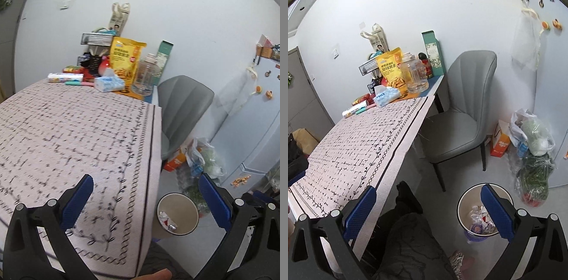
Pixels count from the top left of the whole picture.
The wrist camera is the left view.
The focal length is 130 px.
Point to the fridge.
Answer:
[274,120]

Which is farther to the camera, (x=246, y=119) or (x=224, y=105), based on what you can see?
(x=224, y=105)

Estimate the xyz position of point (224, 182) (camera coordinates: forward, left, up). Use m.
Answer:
(0.908, -0.706, -0.359)

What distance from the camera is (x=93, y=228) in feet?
0.600

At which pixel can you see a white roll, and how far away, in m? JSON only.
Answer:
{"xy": [65, 77], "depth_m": 0.555}

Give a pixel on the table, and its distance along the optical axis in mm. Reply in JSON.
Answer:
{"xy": [63, 137], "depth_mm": 315}

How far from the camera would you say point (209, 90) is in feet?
2.430

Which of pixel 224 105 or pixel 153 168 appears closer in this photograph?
pixel 153 168

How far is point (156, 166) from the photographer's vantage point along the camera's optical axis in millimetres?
344

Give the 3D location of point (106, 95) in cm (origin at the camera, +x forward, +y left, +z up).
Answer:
(57.2, 15.7, 20.4)

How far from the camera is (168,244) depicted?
0.754m

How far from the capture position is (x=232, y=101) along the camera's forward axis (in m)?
0.942

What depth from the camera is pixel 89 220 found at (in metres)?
0.191

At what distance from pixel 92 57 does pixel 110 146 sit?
0.807 meters

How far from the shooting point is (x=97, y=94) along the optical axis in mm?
562

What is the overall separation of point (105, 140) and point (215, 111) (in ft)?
3.680

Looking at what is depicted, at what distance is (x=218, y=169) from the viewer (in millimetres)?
914

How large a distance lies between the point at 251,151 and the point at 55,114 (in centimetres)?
115.3

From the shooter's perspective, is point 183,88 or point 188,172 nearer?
point 183,88

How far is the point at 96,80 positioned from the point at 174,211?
2.880 ft
